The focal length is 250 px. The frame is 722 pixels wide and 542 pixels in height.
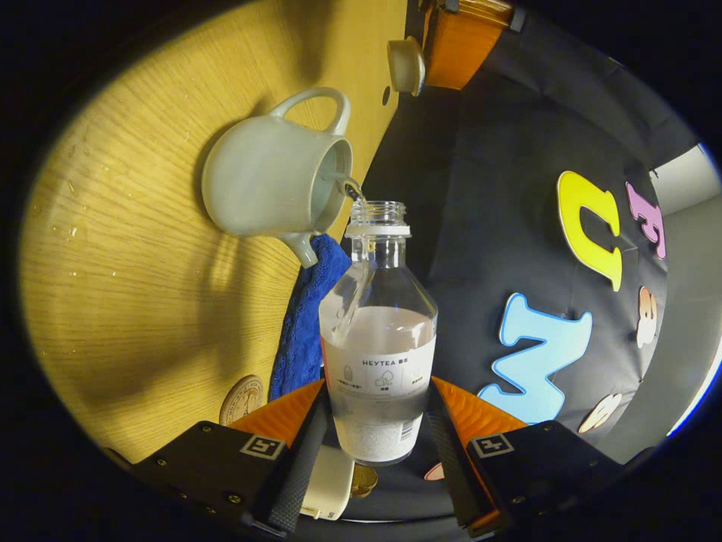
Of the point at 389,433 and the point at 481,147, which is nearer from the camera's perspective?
the point at 389,433

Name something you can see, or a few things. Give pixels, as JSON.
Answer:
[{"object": "water bottle", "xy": [380, 339]}, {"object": "blue cloth", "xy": [304, 317]}, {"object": "teapot", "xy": [270, 181]}, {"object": "table", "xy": [141, 285]}, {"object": "lid", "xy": [404, 66]}, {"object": "coaster", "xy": [242, 398]}]

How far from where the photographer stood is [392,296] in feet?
0.332

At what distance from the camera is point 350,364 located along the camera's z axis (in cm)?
9.8

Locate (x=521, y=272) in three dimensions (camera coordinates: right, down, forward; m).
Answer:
(0.319, 0.000, 0.400)

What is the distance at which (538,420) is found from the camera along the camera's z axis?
35.5 cm

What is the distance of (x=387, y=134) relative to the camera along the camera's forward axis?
0.471 metres

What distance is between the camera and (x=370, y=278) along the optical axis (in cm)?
10.5

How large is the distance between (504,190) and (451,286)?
10.49 inches

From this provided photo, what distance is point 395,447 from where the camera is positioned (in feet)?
0.349

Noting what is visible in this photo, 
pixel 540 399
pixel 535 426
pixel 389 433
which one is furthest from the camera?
pixel 540 399

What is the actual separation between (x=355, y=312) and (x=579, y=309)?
59.2cm

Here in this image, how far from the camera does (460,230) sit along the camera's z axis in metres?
0.422

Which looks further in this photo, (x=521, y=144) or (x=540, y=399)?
(x=521, y=144)

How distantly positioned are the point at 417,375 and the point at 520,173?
1.832 ft

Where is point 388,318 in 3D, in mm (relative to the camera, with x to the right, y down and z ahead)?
(11, 22, 96)

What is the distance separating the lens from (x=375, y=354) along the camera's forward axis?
3.67 inches

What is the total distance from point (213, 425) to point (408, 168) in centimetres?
52.7
